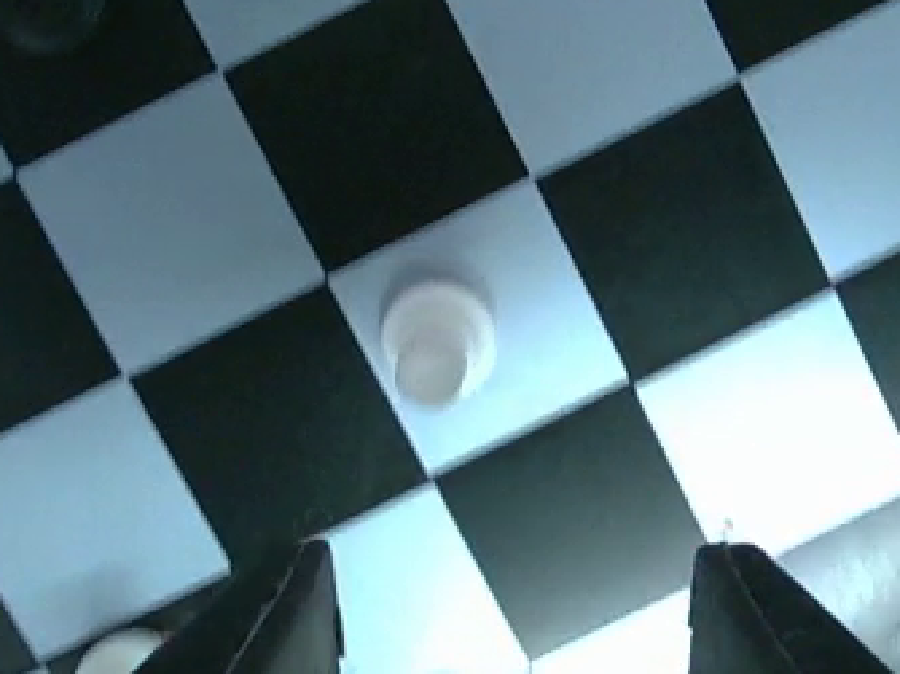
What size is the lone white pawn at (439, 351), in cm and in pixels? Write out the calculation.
True size ≈ 1.8 cm
Opposite edges: (439, 280), (439, 409)
Size in the image = 409 - 280 = 129 px
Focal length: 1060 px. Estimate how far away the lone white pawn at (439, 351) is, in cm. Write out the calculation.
Distance = focal length * true size / size in the image = 1060 * 1.8 / 129 = 14.8 cm
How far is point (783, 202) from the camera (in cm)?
14.7
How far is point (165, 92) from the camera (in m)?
0.142
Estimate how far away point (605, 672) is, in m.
0.154
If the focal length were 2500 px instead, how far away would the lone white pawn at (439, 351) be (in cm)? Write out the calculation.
Distance = focal length * true size / size in the image = 2500 * 1.8 / 129 = 34.9 cm
